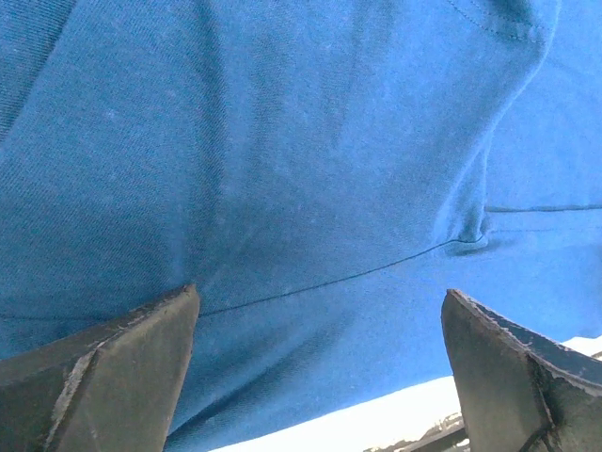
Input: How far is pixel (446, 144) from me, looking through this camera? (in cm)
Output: 18.0
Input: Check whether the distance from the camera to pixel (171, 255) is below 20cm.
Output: yep
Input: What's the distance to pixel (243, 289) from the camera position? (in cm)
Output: 16.0
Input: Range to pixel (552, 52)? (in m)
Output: 0.204
